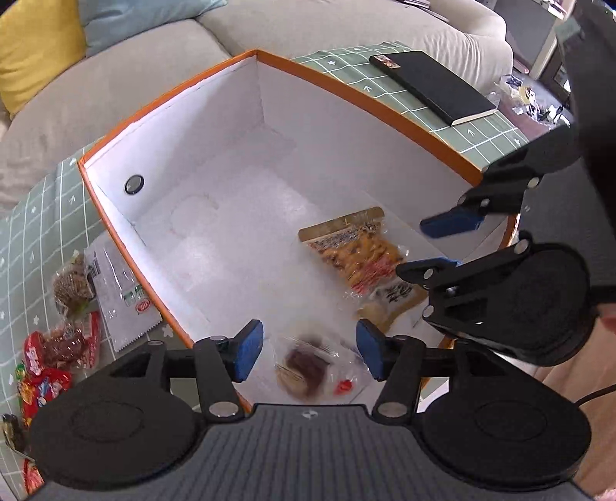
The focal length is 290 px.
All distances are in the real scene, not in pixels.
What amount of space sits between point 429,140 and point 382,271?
11.7 cm

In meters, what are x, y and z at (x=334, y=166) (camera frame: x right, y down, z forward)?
(0.027, -0.102, 0.307)

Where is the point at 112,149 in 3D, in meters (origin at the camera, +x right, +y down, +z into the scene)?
(-0.174, -0.095, 0.195)

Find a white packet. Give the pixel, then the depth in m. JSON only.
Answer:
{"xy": [115, 291], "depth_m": 0.237}

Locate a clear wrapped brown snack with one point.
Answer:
(303, 369)

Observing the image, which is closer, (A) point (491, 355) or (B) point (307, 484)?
(B) point (307, 484)

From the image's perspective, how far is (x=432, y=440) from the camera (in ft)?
0.154

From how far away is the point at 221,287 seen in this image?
0.254 meters

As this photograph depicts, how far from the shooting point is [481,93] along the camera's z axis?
0.759 metres

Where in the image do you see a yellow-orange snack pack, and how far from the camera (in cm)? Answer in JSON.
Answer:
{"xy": [358, 255], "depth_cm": 25.1}

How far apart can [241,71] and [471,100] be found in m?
0.374

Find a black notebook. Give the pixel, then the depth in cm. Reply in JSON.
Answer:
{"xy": [430, 86], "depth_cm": 38.0}

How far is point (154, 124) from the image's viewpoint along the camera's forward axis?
0.216m

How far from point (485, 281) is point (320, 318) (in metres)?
0.158

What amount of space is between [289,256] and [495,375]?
8.50 inches

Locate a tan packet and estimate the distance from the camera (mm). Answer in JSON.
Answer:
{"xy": [393, 300], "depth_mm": 240}

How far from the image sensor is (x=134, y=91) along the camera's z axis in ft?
1.287

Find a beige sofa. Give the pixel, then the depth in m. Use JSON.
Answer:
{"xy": [115, 76], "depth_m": 0.411}

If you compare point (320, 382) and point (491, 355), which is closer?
point (491, 355)

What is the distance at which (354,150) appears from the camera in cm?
26.3

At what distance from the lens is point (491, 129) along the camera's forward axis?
14.39 inches

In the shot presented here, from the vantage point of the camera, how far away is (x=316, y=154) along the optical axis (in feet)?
1.032

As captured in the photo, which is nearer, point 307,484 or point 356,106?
point 307,484
